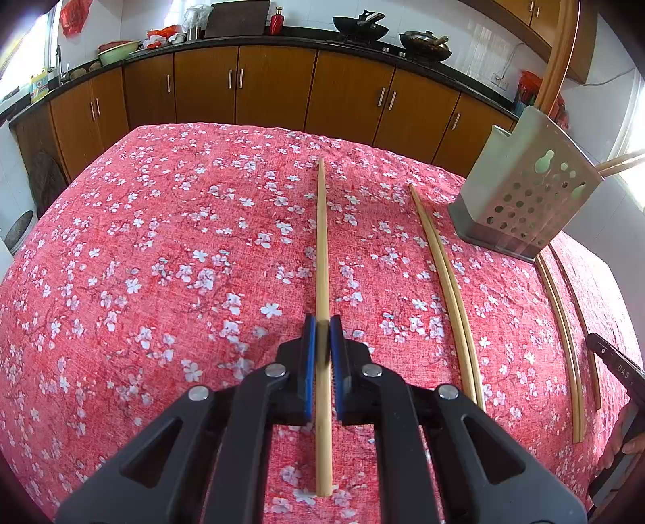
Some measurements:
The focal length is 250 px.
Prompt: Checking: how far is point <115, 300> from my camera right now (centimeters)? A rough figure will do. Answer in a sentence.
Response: In camera coordinates, point <115, 300> has a depth of 11 cm.

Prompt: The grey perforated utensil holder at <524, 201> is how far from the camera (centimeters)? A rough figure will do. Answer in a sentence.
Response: From where the picture was taken, the grey perforated utensil holder at <524, 201> is about 16 cm away.

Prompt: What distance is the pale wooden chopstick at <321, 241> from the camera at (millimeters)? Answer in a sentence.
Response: Seen from the camera, the pale wooden chopstick at <321, 241> lies at a depth of 167 mm.

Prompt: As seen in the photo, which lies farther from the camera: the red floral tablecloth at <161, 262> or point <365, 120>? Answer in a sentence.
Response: Ranking the red floral tablecloth at <161, 262> and point <365, 120> by depth, the farther comes out as point <365, 120>.

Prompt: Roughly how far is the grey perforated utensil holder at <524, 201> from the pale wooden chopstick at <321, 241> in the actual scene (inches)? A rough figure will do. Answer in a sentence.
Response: The actual distance between the grey perforated utensil holder at <524, 201> and the pale wooden chopstick at <321, 241> is close to 7 in.

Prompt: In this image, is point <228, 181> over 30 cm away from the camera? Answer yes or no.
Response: no

